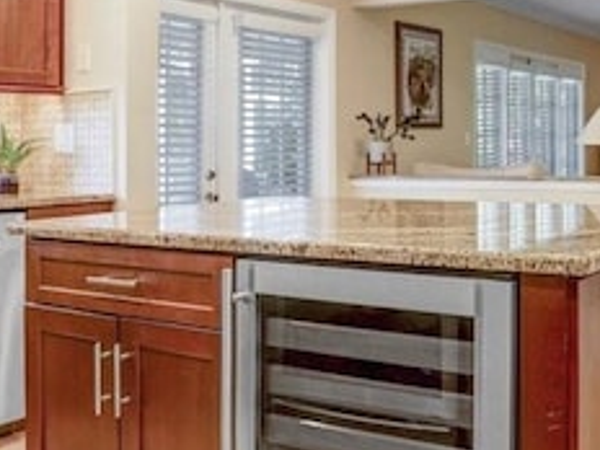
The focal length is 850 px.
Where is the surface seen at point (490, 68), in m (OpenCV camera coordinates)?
(1.73, -1.43, 7.50)

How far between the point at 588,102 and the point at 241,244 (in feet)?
28.6

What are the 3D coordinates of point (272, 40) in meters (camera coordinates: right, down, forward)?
(-0.16, -1.20, 5.57)

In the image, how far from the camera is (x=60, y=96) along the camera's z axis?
4.03m

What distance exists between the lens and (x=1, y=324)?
3495 mm

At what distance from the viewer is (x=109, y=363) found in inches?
83.5

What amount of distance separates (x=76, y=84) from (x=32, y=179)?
51 centimetres

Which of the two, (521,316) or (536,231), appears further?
(536,231)

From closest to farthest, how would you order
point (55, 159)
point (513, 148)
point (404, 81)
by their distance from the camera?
point (55, 159), point (404, 81), point (513, 148)

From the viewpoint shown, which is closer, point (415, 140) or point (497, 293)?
point (497, 293)

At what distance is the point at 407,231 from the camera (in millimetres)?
1783

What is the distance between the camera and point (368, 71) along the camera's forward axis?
20.2 feet

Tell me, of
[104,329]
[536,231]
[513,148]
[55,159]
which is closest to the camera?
[536,231]

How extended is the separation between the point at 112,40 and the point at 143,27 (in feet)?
0.45

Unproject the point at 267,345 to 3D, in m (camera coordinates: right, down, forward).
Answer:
(-0.05, 0.24, 1.82)

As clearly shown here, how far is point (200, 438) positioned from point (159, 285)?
34 centimetres

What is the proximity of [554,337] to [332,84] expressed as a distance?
464cm

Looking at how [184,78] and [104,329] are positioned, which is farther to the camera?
[184,78]

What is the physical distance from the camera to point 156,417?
2.03 m

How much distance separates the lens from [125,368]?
2085 mm

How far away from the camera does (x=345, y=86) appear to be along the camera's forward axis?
595cm

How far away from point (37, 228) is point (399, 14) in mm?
4609

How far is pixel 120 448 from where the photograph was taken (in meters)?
2.12
